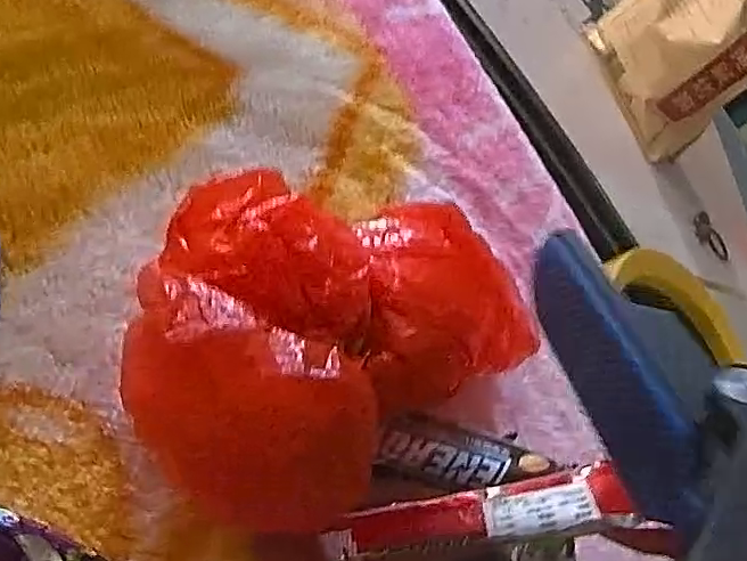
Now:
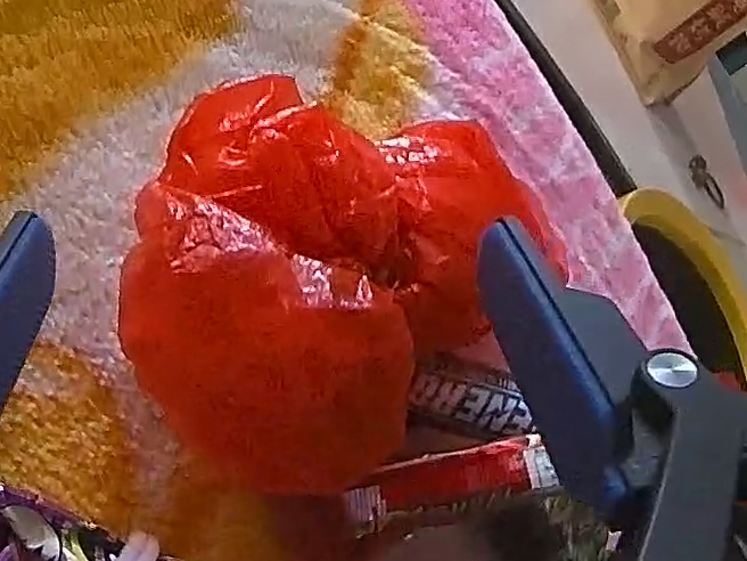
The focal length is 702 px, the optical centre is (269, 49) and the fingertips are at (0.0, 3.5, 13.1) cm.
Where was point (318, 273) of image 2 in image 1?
[292, 345]
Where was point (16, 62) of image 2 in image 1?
[33, 147]
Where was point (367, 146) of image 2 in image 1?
[345, 230]
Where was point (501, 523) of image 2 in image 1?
out of view
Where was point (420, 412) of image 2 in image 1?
[391, 465]
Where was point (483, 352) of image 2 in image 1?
[453, 411]
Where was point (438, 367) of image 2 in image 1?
[410, 426]
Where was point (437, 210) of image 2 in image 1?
[408, 288]
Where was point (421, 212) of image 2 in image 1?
[393, 290]
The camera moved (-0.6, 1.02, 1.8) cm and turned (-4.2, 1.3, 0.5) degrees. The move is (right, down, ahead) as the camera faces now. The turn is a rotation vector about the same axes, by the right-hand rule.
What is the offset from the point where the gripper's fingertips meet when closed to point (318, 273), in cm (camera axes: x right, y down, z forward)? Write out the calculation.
Match in image 1: (292, 345)
Lens distortion: noticeable, but triangulation still works here
Corrected for the turn = (292, 345) rotated by (4.2, -1.3, -0.5) degrees = (278, 286)
Shift in x = 278 − 318 = -40 px
Pixels from centre = 278 − 269 = 9 px
Depth = (focal length × move right − pixels from centre × move ahead) ÷ shift = (702 × (-0.6) − 9 × 1.8) ÷ (-40) = (-421.2 − 16.2) ÷ (-40) = -437.4 ÷ (-40) = 10.9 cm
Right of the camera = (x − centre x) × depth ÷ focal length = (318 − 269) × 10.9 ÷ 702 = 0.8 cm
Down from the camera = (y − centre y) × depth ÷ focal length = (273 − 49) × 10.9 ÷ 702 = 3.5 cm
From the fingertips = (right, down, depth) − fingertips = (0.8, 3.5, 10.9) − (0.0, 3.5, 13.1) = (0.8, 0.0, -2.2) cm
Is that point where the fingertips would close? yes
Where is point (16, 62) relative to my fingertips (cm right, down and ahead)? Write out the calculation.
Match in image 1: (33, 147)
Lens distortion: too large to triangulate
Depth by eye ≈ 15.5 cm
Right of the camera ≈ -5.9 cm
Down from the camera ≈ 0.3 cm
From the fingertips = (right, down, depth) − fingertips = (-5.9, 0.3, 15.5) − (0.0, 3.5, 13.1) = (-5.9, -3.2, 2.4) cm
Is that point where the fingertips would close? no
